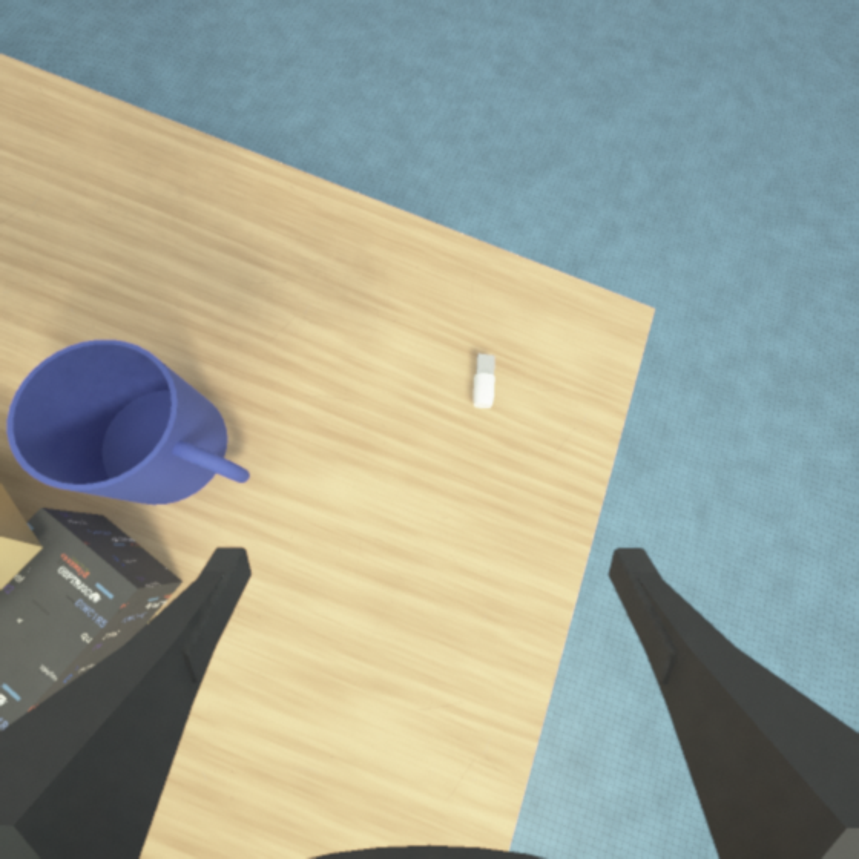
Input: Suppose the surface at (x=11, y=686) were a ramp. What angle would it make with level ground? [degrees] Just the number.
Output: 0
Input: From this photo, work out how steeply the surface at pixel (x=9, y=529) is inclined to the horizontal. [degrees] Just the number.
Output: 90
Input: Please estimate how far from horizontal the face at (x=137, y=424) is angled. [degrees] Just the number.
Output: 0
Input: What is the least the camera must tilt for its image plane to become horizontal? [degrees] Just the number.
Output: 16
